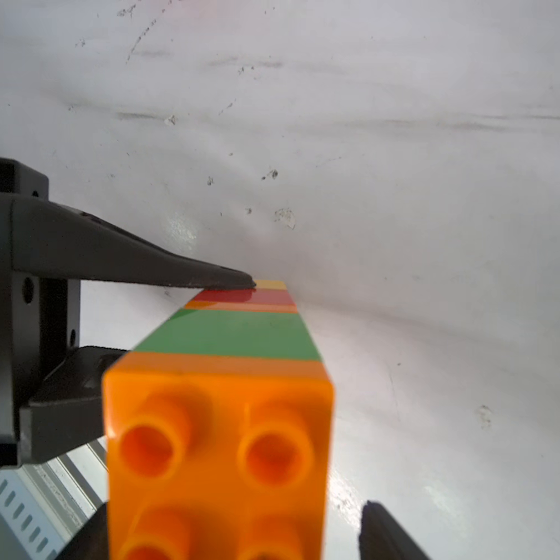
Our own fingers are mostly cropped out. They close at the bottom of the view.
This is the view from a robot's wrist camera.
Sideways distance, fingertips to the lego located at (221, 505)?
Left by 4mm.
